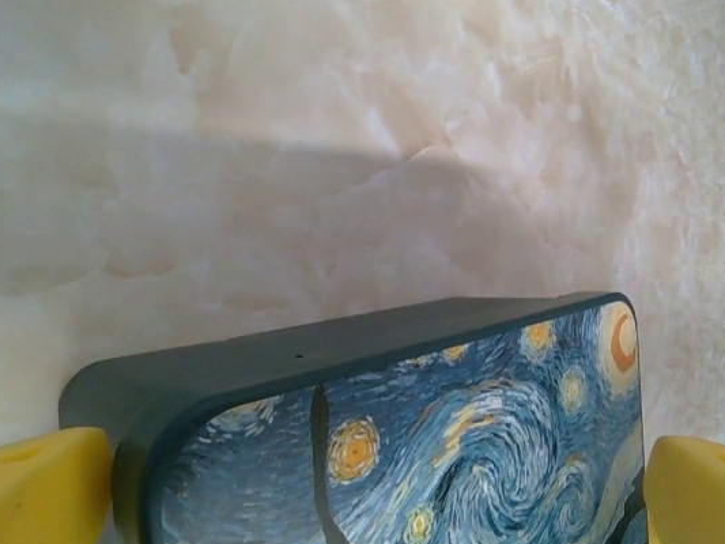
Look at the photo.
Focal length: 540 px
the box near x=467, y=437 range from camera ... 12.8cm
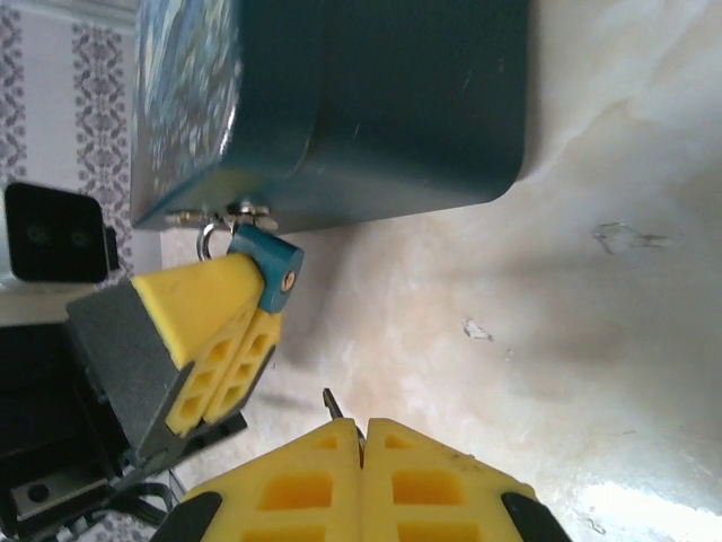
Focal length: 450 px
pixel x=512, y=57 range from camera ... 11.1cm
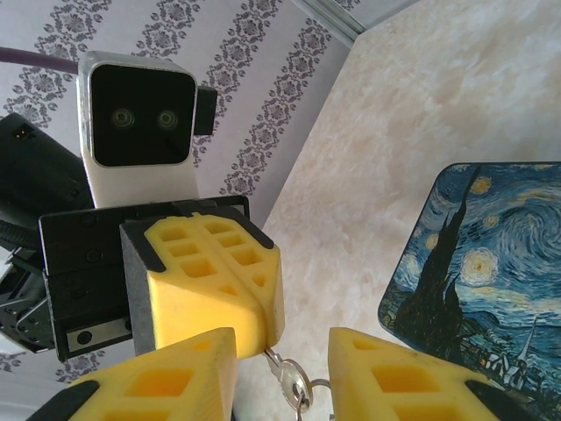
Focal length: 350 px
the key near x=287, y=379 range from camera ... 9.7cm
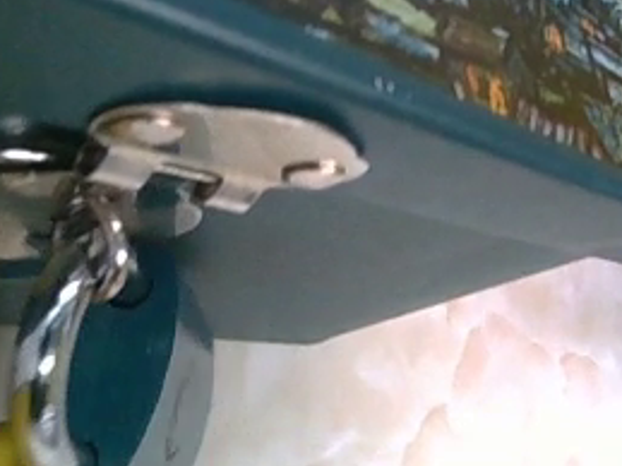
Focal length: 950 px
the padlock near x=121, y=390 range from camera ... 9.3cm
